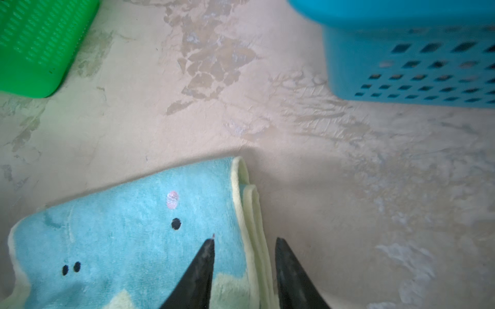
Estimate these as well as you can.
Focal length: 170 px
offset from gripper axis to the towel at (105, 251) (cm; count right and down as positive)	-12, 6
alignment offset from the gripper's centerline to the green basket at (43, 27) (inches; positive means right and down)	-10, -5
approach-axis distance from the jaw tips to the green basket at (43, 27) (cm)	21
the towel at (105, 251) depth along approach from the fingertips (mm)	40
